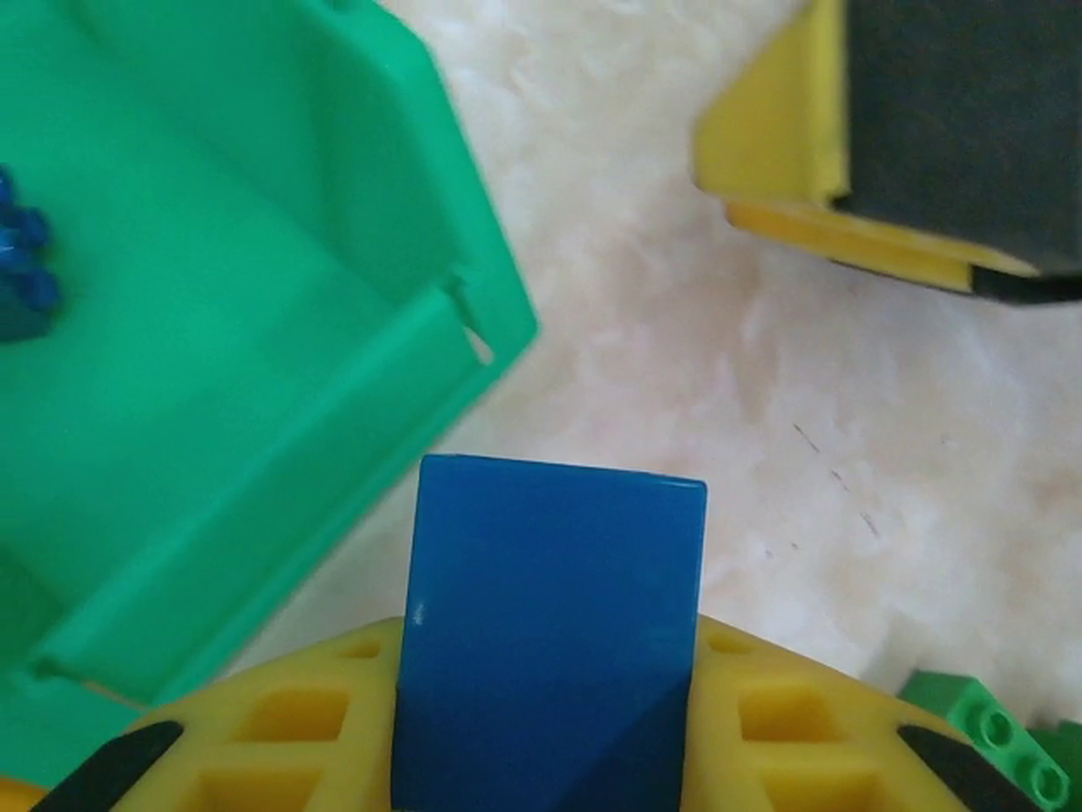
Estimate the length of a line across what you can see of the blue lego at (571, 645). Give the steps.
Actual size ≈ 3.0 cm
Edge pixels: (404, 630), (694, 657)
Size in the image = √((694 − 404)² + (657 − 630)²) = 291 px
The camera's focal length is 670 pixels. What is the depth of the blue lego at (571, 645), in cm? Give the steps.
Depth = focal length × actual size / size in the image = 670 × 3.0 / 291 = 6.9 cm
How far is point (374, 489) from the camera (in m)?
0.132
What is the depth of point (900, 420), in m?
0.199
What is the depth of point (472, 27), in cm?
20.8
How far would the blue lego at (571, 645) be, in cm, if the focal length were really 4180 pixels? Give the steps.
Depth = focal length × actual size / size in the image = 4180 × 3.0 / 291 = 43.1 cm
